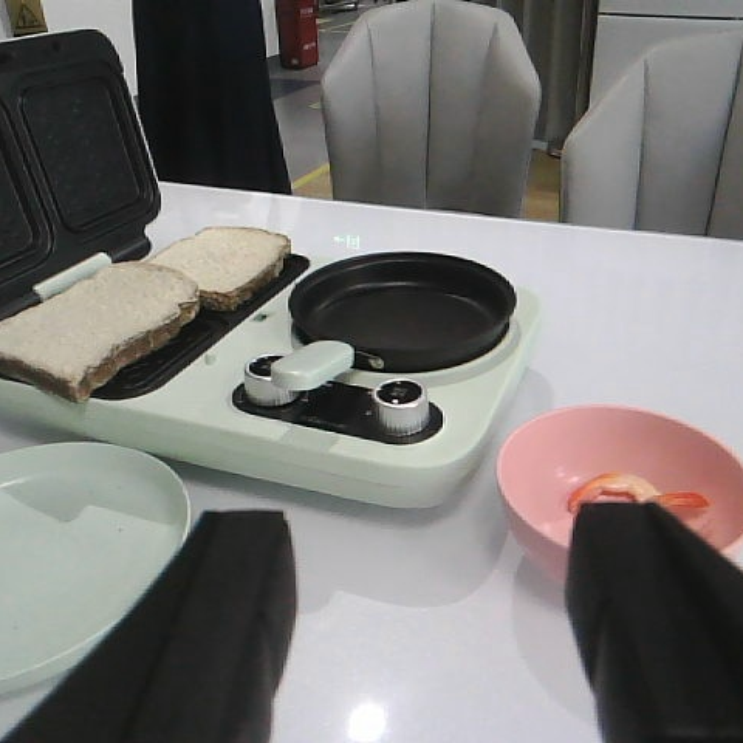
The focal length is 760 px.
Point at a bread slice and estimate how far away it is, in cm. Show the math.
Location: (65, 344)
Edges: (9, 376), (194, 283)
Span in pixels = sqrt((194 - 9)**2 + (376 - 283)**2) = 207 px
Actual span ~ 13.4 cm
Depth = focal length * actual span / span in pixels = 760 * 13.4 / 207 = 49.2 cm
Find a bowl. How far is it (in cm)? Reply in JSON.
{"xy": [564, 448], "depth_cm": 45.4}
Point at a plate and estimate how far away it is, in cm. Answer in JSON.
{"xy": [48, 537], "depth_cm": 44.1}
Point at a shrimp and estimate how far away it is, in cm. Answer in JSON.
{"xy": [612, 486], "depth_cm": 45.2}
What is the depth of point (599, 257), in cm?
81.8
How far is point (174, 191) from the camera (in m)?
1.027
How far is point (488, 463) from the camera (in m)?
0.505
